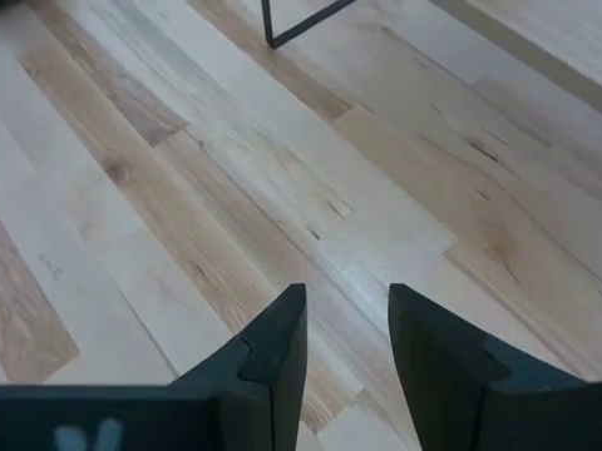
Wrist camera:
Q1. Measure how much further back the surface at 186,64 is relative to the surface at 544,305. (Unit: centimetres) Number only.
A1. 11.3

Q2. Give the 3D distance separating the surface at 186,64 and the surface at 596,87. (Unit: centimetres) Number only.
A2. 34.3

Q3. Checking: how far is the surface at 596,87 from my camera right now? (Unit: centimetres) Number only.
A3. 18.8

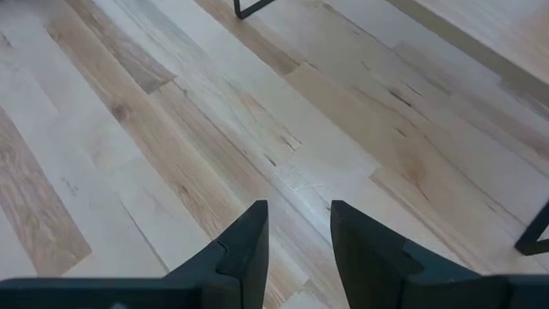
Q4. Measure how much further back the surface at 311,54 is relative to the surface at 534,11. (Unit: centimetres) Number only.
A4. 17.7

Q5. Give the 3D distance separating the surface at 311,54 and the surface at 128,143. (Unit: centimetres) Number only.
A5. 23.5

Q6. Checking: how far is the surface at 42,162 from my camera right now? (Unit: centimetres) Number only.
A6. 31.4

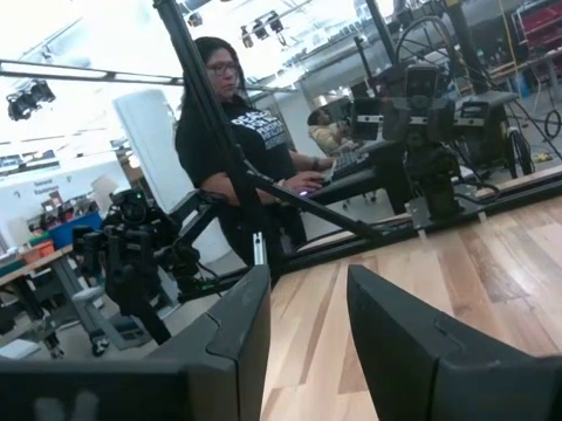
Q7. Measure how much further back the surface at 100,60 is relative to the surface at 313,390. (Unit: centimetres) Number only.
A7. 385.3

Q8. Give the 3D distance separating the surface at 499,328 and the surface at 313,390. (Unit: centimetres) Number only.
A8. 21.0

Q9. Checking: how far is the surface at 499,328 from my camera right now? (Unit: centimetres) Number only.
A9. 40.2

